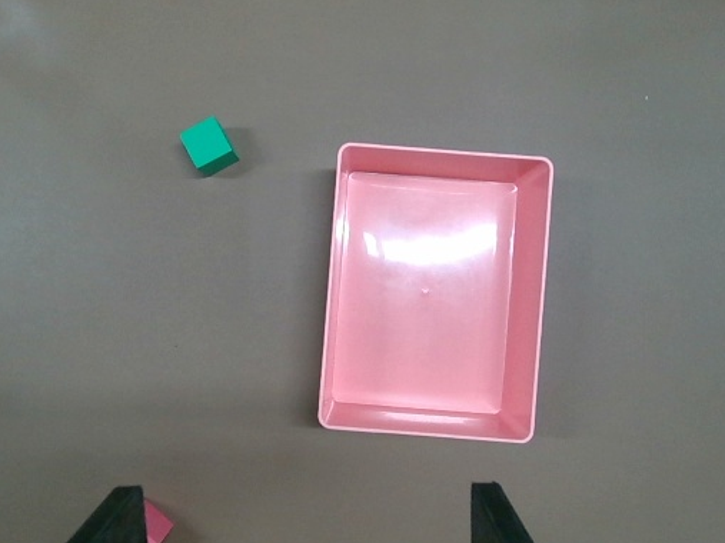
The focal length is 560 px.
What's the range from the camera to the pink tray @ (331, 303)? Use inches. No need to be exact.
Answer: 25 inches
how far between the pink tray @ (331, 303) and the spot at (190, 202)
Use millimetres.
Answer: 240 millimetres
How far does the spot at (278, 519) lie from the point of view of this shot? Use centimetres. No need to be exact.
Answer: 70 centimetres
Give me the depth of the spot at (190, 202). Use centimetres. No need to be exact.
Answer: 72 centimetres
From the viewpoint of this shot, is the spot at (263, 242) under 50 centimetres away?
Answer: No
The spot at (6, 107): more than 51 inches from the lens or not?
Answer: No
